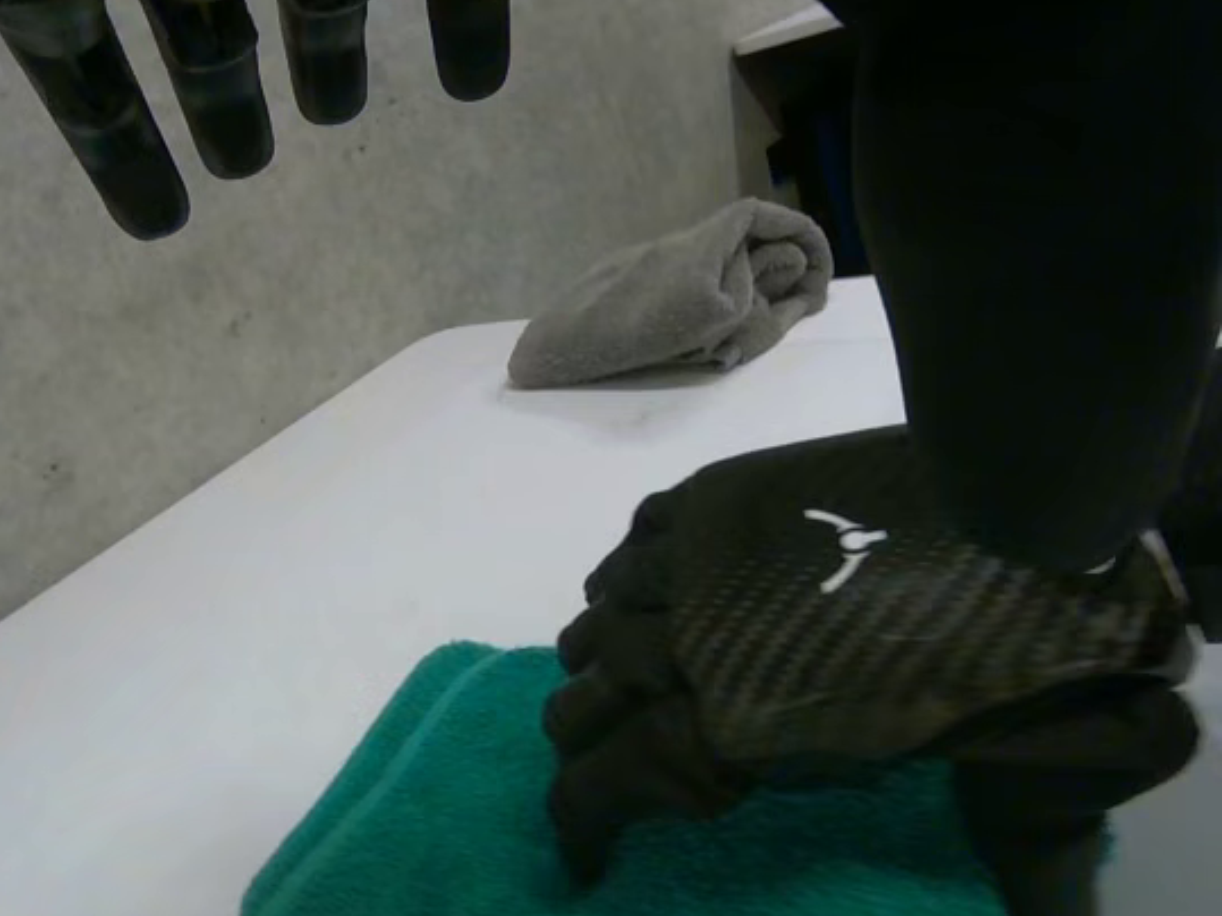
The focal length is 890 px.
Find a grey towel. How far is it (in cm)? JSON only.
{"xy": [679, 293], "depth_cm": 58.4}
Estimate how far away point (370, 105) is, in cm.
93.1
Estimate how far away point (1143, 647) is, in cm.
16.0
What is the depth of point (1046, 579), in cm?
17.4
